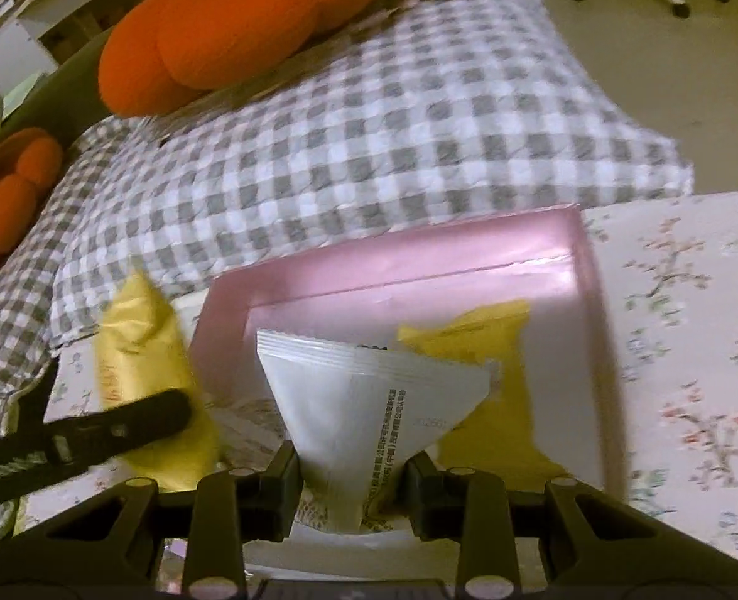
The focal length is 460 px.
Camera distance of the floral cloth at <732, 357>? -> Its depth is about 0.202 metres.
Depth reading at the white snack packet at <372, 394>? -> 0.115 metres or so.
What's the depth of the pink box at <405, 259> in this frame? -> 0.301 metres.
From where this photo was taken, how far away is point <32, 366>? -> Looks like 0.406 metres.
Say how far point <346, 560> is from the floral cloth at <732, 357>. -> Around 0.237 metres.
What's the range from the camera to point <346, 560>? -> Looks like 0.206 metres.
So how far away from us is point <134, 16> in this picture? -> 0.390 metres from the camera.
